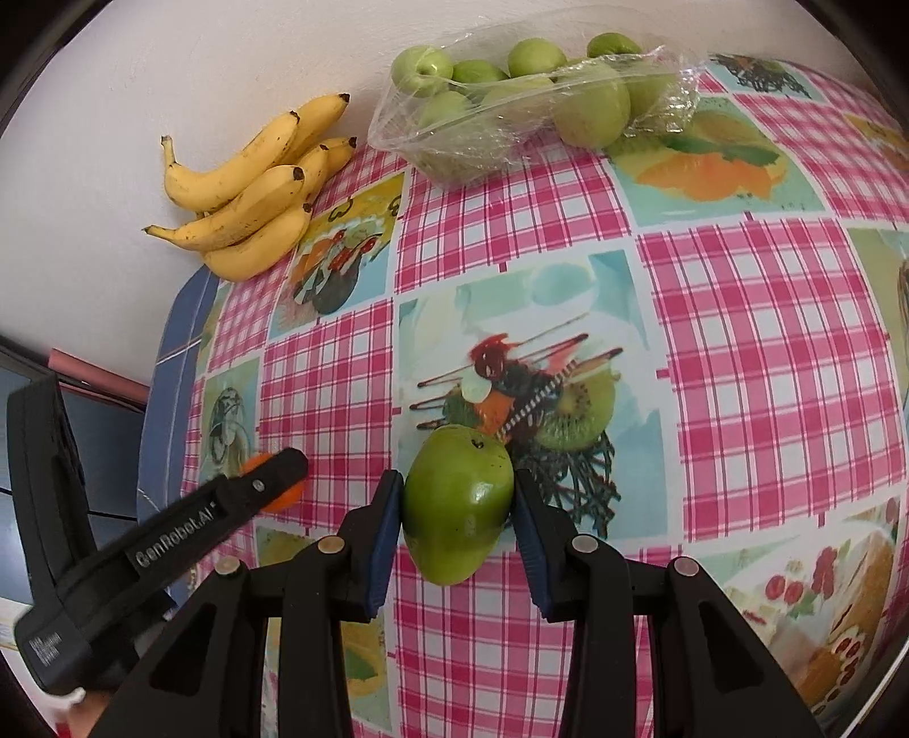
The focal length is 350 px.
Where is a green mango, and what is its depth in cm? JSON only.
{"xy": [457, 508], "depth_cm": 9.6}
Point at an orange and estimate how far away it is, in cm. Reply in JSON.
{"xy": [282, 497], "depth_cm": 16.0}
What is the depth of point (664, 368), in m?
0.11
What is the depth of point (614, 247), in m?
0.13
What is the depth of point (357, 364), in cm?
18.4
